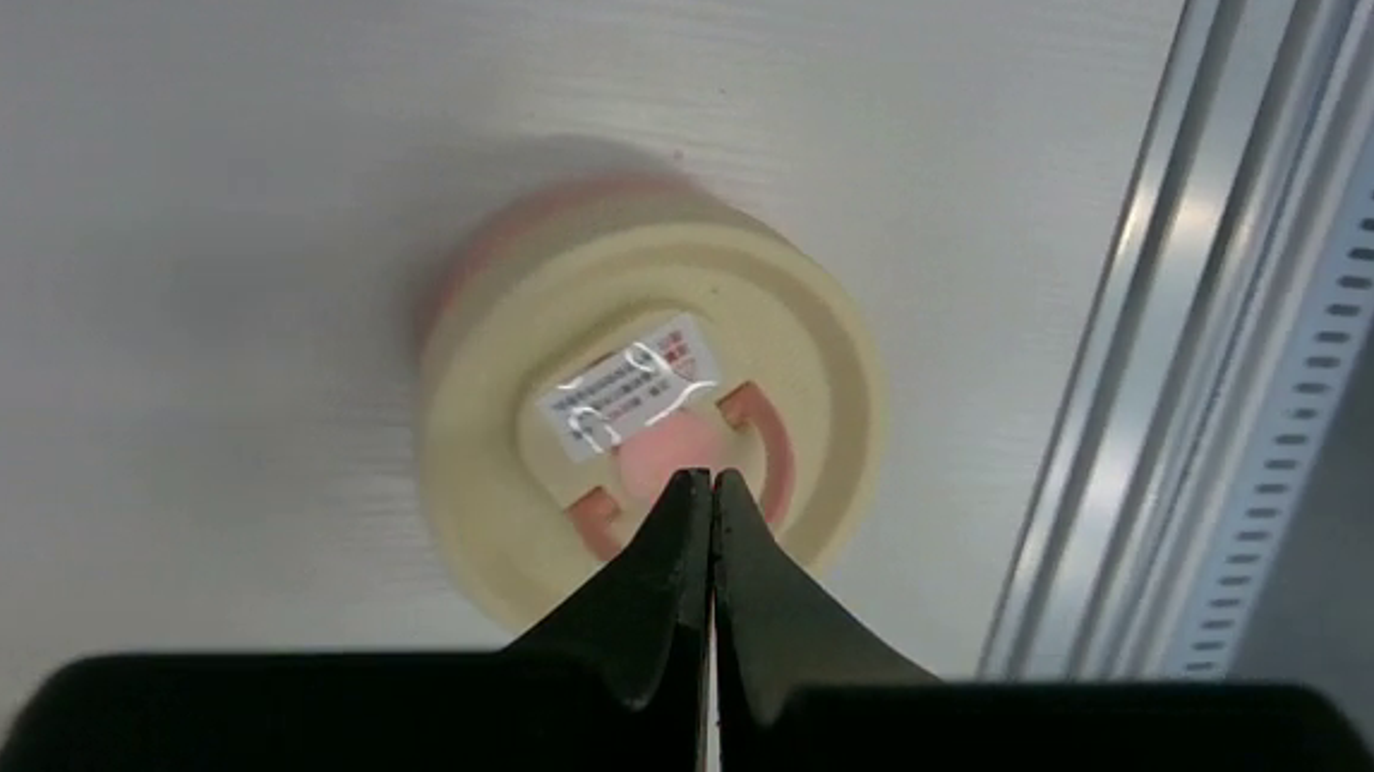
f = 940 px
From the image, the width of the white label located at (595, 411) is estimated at 1.8 centimeters.
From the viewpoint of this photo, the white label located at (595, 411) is 20.9 centimeters away.
